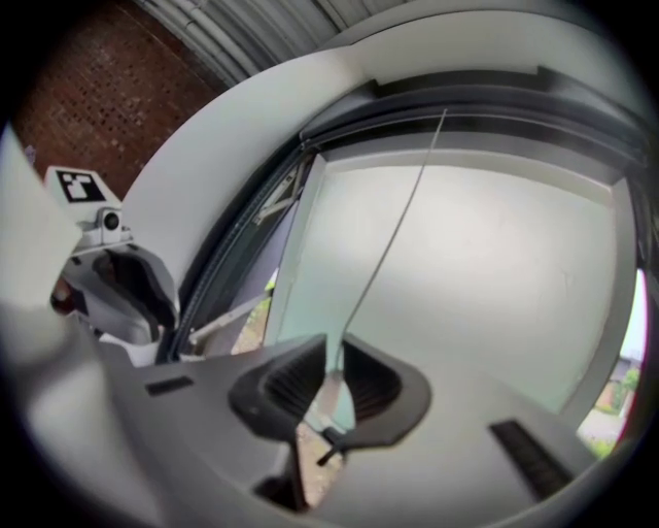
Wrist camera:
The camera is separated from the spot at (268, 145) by 0.407 metres.
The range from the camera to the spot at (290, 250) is 0.481 metres.
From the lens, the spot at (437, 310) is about 0.237 metres away.
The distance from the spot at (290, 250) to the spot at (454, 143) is 0.498 metres.
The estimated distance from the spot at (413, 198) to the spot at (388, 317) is 0.248 metres.
